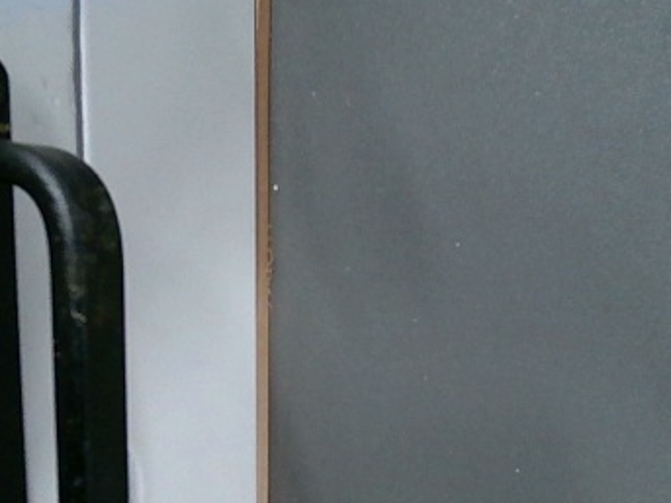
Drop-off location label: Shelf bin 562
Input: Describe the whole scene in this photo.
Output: A large, plain grey surface with a few pale specks fills the right side, bordered by a thin brown vertical edge. To its left is a pale, whitish surface, and a curved black bar with some scuffs stands at the far left.
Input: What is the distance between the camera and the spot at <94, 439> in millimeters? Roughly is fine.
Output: 121 mm
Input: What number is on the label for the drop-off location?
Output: The drop-off location is labelled with the number 562.
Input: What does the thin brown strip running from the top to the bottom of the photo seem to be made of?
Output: It looks like wood or a wood-like board edge.
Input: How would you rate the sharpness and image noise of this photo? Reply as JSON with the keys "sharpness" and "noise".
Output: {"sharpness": "slightly soft", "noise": "visible grain"}
